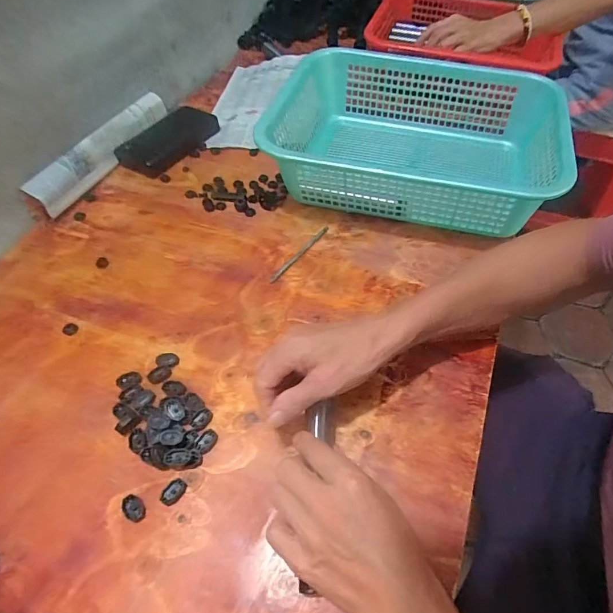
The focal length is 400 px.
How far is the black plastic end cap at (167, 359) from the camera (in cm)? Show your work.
Opposite edges: (155, 359), (179, 361)
Physical span ≈ 2.6 cm
Span in the image = sqrt((179 - 155)^2 + (361 - 359)^2) = 24 px
Depth = focal length * physical span / span in the image = 400 * 2.6 / 24 = 43.3 cm
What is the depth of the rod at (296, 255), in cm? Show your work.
Opposite edges: (271, 281), (328, 226)
Physical span ≈ 10.2 cm
Span in the image = sqrt((328 - 271)^2 + (281 - 226)^2) = 79 px
Depth = focal length * physical span / span in the image = 400 * 10.2 / 79 = 51.6 cm
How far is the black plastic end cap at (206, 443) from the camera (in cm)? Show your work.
Opposite edges: (196, 450), (215, 432)
Physical span ≈ 2.5 cm
Span in the image = sqrt((215 - 196)^2 + (450 - 432)^2) = 26 px
Depth = focal length * physical span / span in the image = 400 * 2.5 / 26 = 38.5 cm
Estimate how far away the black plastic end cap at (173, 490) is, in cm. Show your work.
Opposite edges: (184, 480), (162, 503)
Physical span ≈ 2.7 cm
Span in the image = sqrt((184 - 162)^2 + (503 - 480)^2) = 32 px
Depth = focal length * physical span / span in the image = 400 * 2.7 / 32 = 33.8 cm
